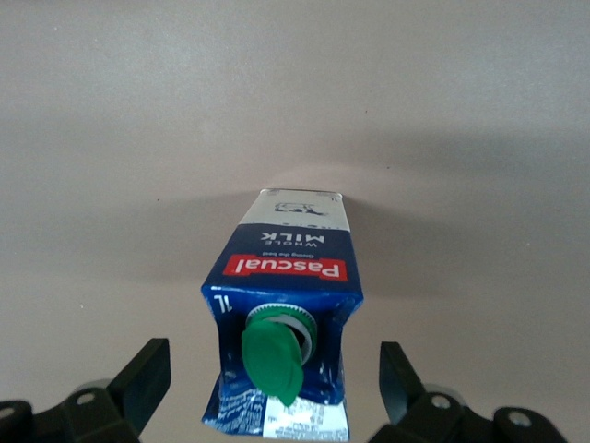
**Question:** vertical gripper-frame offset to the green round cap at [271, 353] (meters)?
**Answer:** up 0.015 m

